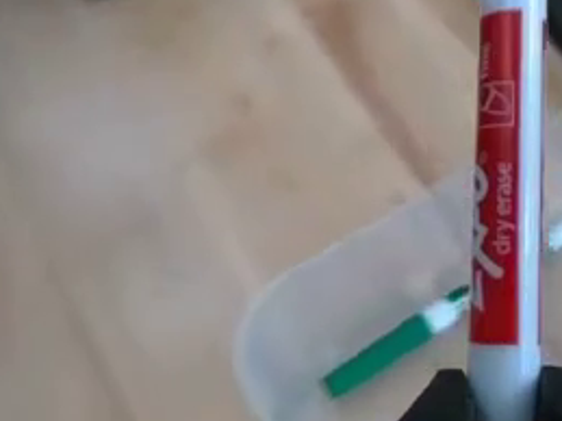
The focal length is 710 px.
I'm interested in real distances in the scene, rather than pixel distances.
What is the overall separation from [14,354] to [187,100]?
13.7cm

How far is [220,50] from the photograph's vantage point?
0.371 metres

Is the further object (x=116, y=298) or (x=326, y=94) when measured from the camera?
(x=326, y=94)

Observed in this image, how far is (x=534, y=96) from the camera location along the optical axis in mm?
96

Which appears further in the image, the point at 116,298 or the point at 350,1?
the point at 350,1

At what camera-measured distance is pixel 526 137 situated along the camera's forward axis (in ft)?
0.308

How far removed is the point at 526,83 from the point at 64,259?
0.270 m

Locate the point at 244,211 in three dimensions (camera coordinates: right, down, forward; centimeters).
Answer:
(-1.4, 0.1, 32.3)

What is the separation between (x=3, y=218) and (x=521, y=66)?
297mm

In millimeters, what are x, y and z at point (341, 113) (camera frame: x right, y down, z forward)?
(30, -45, 338)

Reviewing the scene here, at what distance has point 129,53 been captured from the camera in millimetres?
382

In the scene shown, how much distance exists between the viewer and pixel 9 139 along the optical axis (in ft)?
1.214

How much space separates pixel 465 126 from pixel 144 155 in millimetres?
149

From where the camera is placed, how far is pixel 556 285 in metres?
0.272

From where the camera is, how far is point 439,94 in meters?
0.331

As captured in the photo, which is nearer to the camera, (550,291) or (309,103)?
(550,291)

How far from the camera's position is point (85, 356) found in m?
0.306
